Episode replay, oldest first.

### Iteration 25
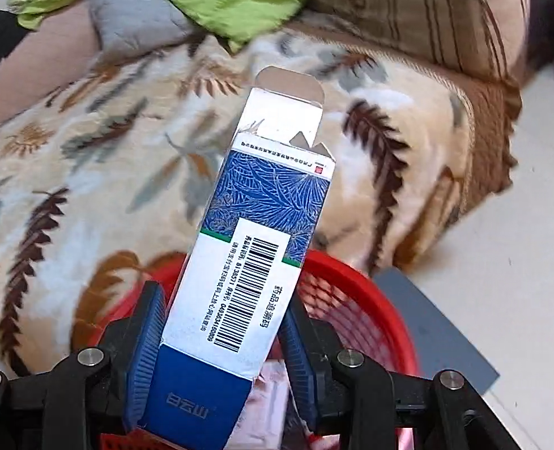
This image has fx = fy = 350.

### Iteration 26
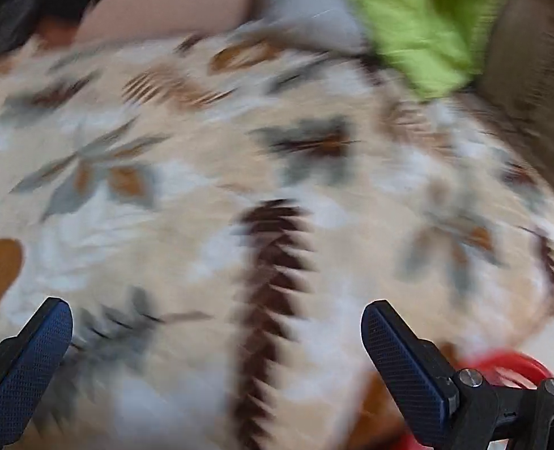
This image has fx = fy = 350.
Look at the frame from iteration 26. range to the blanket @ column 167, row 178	31.9 centimeters.
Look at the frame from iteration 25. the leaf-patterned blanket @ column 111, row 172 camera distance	35.4 centimeters.
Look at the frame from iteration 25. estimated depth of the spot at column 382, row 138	34.1 centimeters.
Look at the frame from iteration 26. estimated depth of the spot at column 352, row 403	21.8 centimeters.
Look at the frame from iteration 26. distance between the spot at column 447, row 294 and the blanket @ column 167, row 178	28.4 centimeters.
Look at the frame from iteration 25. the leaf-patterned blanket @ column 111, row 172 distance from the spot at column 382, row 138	29.7 centimeters.
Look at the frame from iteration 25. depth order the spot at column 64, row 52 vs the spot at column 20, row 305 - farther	The spot at column 64, row 52.
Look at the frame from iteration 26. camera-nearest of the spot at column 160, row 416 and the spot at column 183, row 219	The spot at column 160, row 416.
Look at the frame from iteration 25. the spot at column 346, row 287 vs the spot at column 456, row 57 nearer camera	The spot at column 346, row 287.
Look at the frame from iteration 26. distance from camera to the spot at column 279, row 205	31.6 centimeters.
